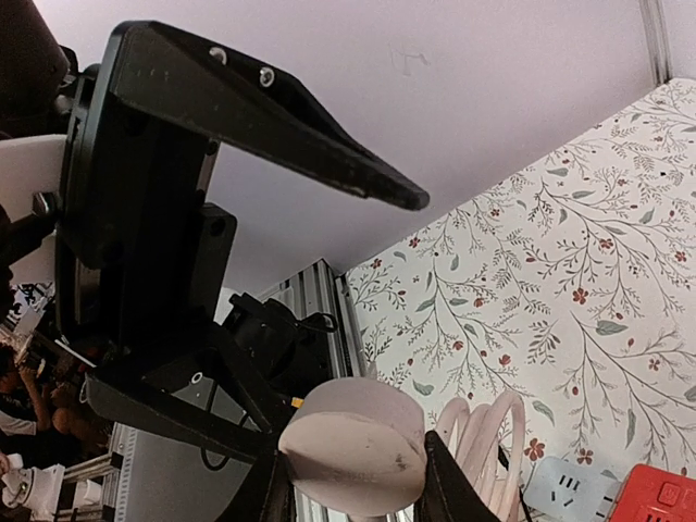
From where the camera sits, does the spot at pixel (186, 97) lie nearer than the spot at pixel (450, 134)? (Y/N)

Y

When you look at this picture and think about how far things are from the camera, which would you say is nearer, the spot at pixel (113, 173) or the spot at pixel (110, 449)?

spot at pixel (113, 173)

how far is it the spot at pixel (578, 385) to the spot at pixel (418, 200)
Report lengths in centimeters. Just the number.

30.5

